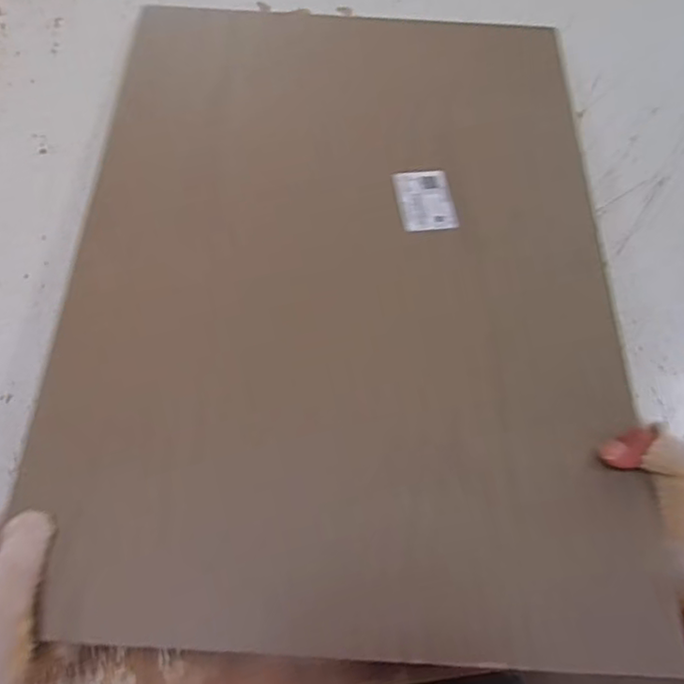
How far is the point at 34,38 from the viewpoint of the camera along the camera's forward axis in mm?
600

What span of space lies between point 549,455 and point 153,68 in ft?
1.511

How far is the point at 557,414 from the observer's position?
17.56 inches

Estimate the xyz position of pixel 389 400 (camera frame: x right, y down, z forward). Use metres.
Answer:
(0.031, 0.040, 0.443)

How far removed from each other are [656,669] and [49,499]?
37.2cm

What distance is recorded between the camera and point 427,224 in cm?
51.3

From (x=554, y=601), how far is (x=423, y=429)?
127 millimetres

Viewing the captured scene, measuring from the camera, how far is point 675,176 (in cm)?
61.1

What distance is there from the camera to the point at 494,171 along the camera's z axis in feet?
1.750

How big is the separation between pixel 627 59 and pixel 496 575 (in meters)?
0.559

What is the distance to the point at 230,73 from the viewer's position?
57.4 cm

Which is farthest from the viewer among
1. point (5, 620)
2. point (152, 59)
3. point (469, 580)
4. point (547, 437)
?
point (152, 59)

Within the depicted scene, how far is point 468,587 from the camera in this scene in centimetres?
39.3

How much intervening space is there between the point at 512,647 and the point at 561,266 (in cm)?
27.0

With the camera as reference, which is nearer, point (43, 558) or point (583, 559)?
point (43, 558)

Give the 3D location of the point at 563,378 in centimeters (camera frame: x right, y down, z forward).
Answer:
(15.4, 2.5, 45.8)

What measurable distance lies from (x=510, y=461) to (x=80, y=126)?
0.476m

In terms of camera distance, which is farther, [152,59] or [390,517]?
[152,59]

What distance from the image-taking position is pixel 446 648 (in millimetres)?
376

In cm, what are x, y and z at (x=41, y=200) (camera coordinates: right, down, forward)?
(-27.0, -12.8, 55.1)

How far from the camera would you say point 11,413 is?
49.5 centimetres

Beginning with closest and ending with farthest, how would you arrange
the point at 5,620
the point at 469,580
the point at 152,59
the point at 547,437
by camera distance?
the point at 5,620
the point at 469,580
the point at 547,437
the point at 152,59
